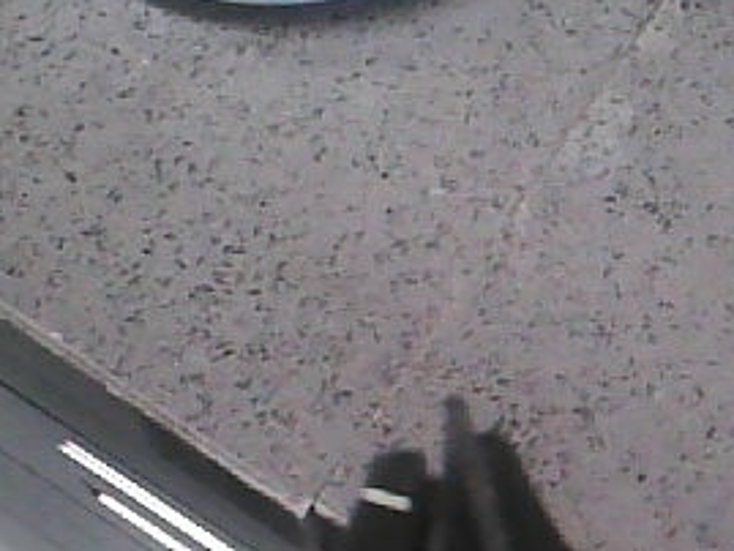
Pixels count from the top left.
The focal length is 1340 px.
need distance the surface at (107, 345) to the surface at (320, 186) 67 millimetres
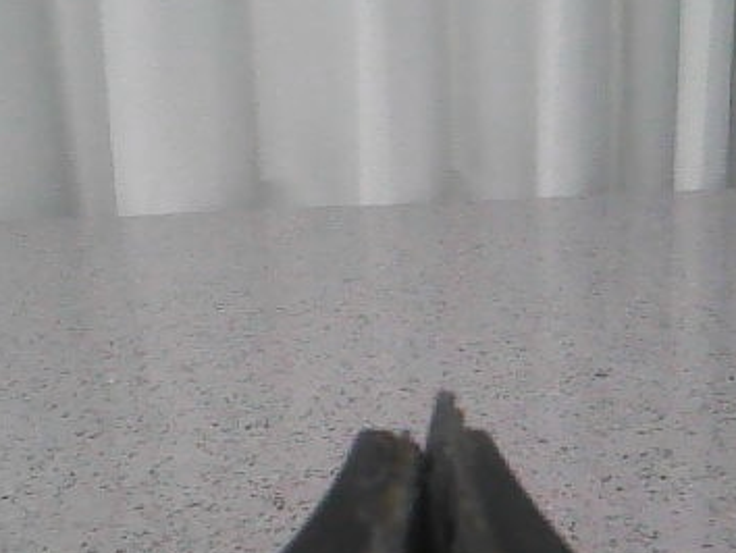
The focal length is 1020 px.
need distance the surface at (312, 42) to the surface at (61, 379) 356 millimetres
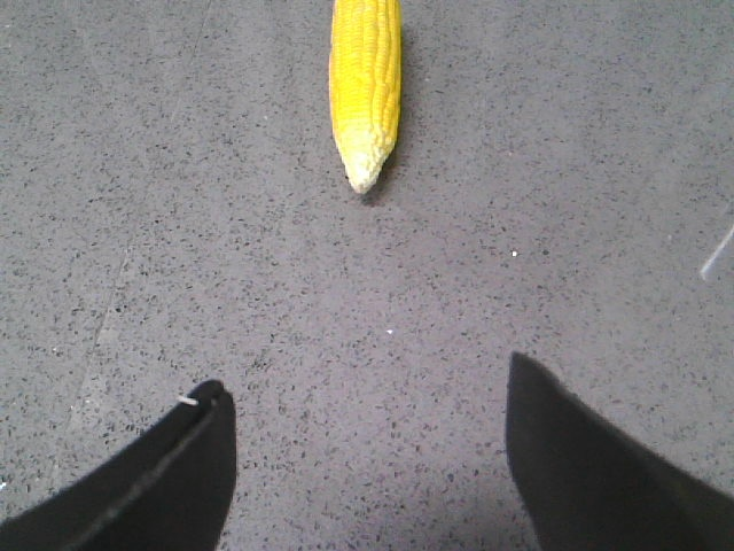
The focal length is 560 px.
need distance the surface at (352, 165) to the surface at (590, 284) 146 millimetres
